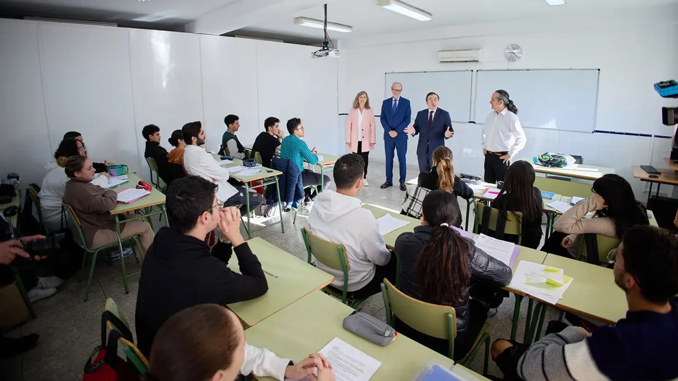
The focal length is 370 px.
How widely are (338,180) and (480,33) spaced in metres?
5.28

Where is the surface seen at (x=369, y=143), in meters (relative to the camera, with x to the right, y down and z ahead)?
(0.56, -0.84, 6.71)

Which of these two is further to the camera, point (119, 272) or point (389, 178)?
point (389, 178)

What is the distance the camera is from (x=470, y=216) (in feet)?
16.5

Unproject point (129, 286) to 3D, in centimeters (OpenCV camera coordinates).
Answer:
(-186, 85, 331)

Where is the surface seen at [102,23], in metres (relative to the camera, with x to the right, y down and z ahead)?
(-3.57, -2.53, 5.64)

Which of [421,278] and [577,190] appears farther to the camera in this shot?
[577,190]

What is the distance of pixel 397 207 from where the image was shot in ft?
17.8

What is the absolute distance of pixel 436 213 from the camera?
1909mm

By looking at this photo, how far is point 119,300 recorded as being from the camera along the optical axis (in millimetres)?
3104

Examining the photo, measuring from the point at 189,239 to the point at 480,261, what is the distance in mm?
1384

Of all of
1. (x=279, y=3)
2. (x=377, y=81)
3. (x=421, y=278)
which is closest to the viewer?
(x=421, y=278)

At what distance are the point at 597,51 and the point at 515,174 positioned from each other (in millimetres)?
4024

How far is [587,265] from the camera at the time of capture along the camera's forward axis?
217 centimetres

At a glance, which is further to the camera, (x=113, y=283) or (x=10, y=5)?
(x=10, y=5)

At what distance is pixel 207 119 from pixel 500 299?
18.6 feet

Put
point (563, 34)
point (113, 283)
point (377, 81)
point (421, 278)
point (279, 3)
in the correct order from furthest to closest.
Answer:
point (377, 81) → point (563, 34) → point (279, 3) → point (113, 283) → point (421, 278)

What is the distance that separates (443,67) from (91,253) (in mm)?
6346

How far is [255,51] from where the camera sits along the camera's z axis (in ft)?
23.1

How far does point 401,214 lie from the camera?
319 cm

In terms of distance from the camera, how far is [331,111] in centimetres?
873

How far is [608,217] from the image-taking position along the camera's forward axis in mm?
2398

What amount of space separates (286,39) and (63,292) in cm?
670
